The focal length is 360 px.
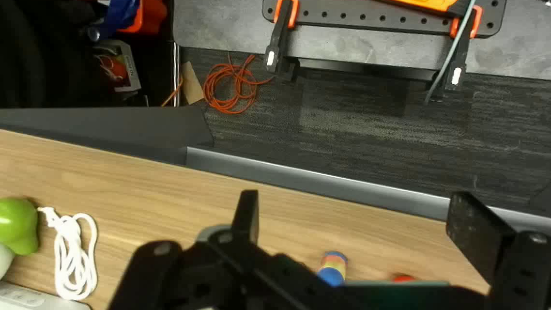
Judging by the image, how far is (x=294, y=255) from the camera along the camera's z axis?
0.47 meters

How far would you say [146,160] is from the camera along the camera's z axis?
20.20 inches

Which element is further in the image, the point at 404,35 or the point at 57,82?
the point at 57,82

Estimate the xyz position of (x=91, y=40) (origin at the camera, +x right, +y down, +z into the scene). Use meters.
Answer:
(-0.708, -0.441, 1.394)

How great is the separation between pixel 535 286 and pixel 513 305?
0.01 metres

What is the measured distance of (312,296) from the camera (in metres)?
0.08

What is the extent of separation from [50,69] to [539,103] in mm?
1632

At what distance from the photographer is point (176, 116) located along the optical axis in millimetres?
1413

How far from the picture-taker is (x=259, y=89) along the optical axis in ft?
5.18

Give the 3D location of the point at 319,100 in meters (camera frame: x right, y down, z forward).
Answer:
(0.190, -0.235, 1.509)

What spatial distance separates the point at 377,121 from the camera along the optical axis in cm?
145.0

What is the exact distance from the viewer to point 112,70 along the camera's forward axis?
1476 millimetres

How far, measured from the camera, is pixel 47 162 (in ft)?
1.84

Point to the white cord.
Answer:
(73,273)

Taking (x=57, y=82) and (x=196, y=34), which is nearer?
(x=196, y=34)

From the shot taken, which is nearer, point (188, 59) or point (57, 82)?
point (57, 82)

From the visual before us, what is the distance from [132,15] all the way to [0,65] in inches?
21.81

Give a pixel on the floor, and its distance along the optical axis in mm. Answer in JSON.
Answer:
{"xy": [354, 143], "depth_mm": 1494}

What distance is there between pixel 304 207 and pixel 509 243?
34.6cm
